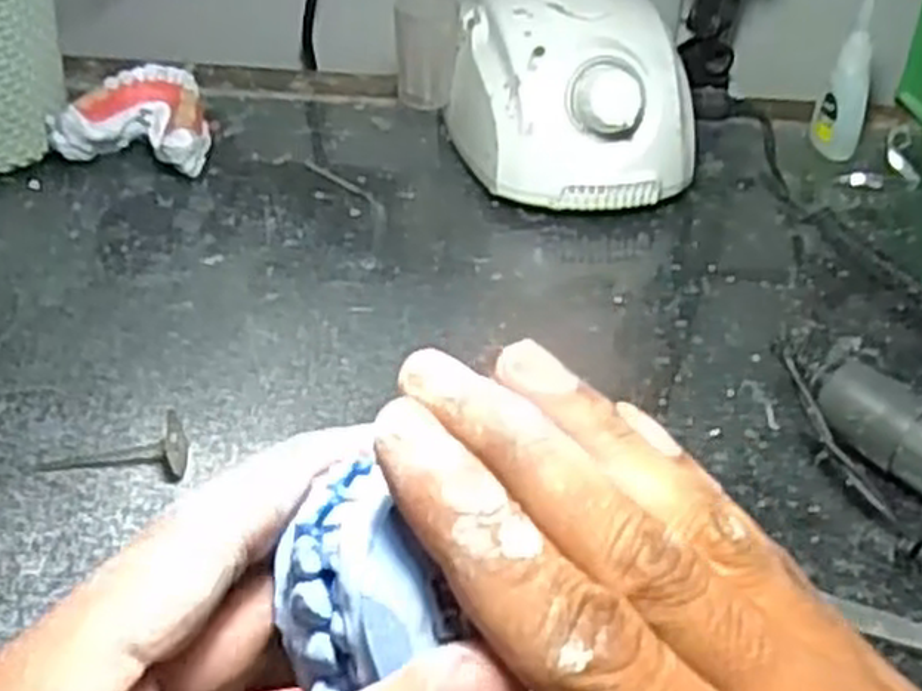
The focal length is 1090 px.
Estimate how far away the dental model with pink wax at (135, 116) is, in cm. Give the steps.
Edge pixels: (47, 118), (211, 141)
True span ≈ 7.7 cm
Apparent span = sqrt((211 - 47)^2 + (141 - 118)^2) = 166 px
Depth = focal length * true span / apparent span = 1090 * 7.7 / 166 = 50.6 cm
